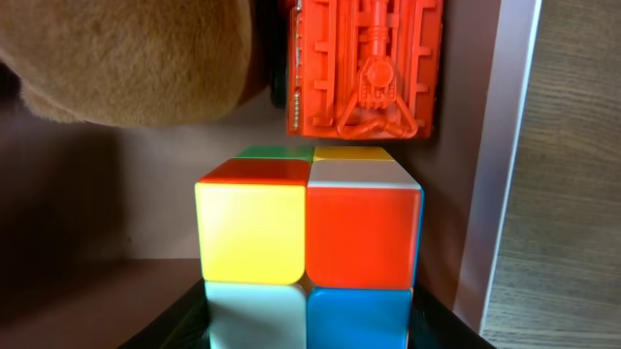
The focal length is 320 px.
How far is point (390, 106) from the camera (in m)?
0.10
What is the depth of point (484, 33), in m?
0.09
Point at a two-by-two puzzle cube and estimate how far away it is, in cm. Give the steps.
Position in the image: (309, 209)
Opposite edges: (200, 248), (416, 248)
Size in the image = 416 − 200 = 216 px
Physical size ≈ 4.9 cm
Depth = focal length × physical size / size in the image = 320 × 4.9 / 216 = 7.3 cm
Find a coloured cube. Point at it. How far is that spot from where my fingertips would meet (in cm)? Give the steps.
Where the fingertips would meet: at (307, 286), depth ≈ 9.5 cm
Coloured cube: at (356, 318), depth ≈ 7.6 cm
Forward = object depth − fingertip depth = 7.6 − 9.5 = -1.9 cm
Right of the fingertips ≈ 1.2 cm
Down from the fingertips ≈ 0.1 cm
Straight-line distance = √(forward² + right² + down²) = √((-1.9)² + 1.2² + 0.1²) = 2.2 cm
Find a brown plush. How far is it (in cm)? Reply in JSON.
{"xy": [121, 62], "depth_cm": 8.5}
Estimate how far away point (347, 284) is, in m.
0.07
